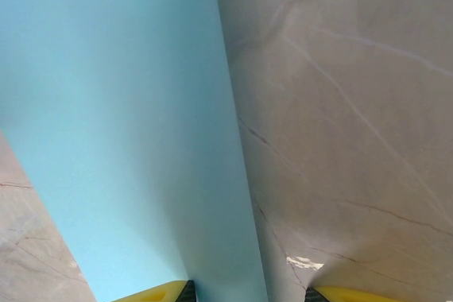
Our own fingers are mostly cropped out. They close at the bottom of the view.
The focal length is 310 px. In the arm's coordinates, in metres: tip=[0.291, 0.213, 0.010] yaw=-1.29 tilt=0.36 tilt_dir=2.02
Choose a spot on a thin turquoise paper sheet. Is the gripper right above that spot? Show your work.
Thin turquoise paper sheet: at (119, 121)
Going straight down, the gripper lands at: (258, 288)
Offset right in the image: about -0.040 m
Offset up in the image: about 0.049 m
Image right, in the arm's axes = (cos(yaw), sin(yaw)) = (cos(-1.29), sin(-1.29)) = (0.277, -0.961)
Image up, in the arm's axes = (-sin(yaw), cos(yaw)) = (0.961, 0.277)
Move = offset right * image right + offset up * image up = -0.040 * (0.277, -0.961) + 0.049 * (0.961, 0.277) = (0.036, 0.052) m
Goal = tip + move = (0.291, 0.213) + (0.036, 0.052) = (0.327, 0.265) m
Length of the move = sqrt(0.036^2 + 0.052^2) = 0.063 m
Lined up (within 0.02 m)? 0.063 >= 0.02, so no
